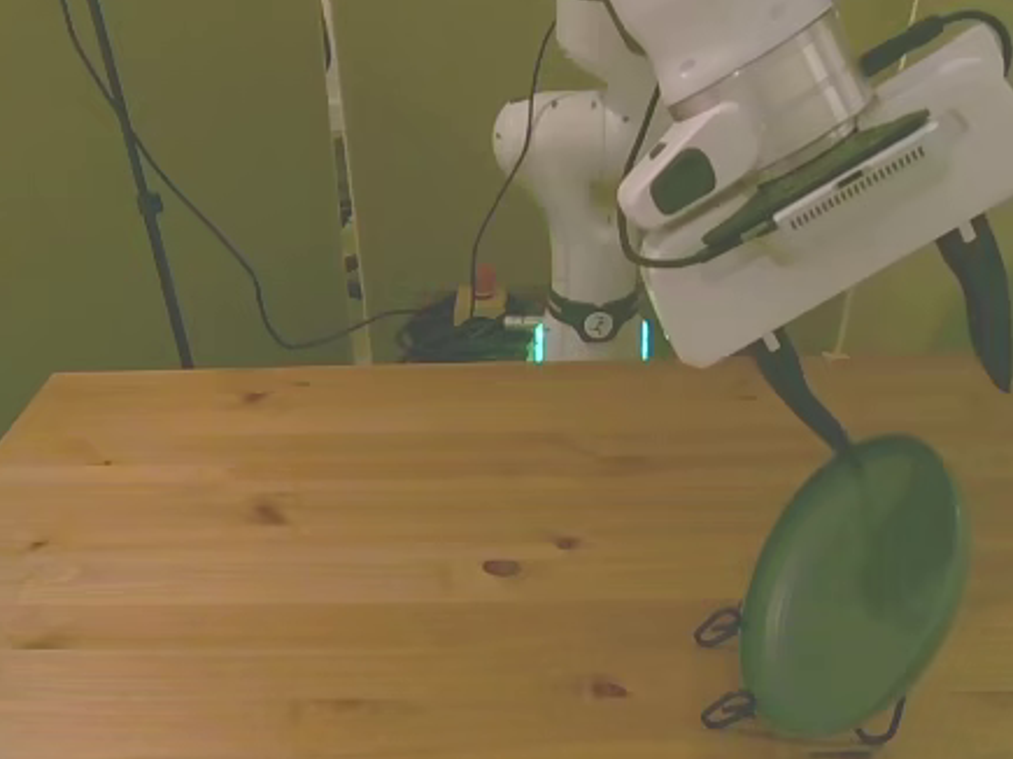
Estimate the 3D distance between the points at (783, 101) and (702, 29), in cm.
4.9
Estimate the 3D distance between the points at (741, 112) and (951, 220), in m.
0.124
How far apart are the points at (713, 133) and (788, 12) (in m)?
0.057
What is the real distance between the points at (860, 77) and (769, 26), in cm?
5.4
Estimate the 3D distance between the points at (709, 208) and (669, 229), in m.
0.022
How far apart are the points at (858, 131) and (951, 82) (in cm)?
4.5
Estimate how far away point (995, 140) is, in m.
0.427
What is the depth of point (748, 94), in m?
0.404
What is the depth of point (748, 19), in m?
0.395
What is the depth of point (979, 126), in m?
0.425
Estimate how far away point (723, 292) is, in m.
0.459
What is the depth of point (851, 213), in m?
0.442
